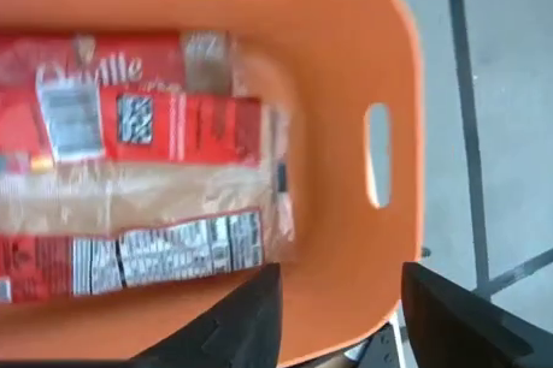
<question>Which half of the photo, left or right, would you crop off to get rid of the barcode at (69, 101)?</question>
<answer>Left</answer>
<question>Is the strip of image to the left of the barcode wider than the strip to its right?</question>
<answer>No</answer>
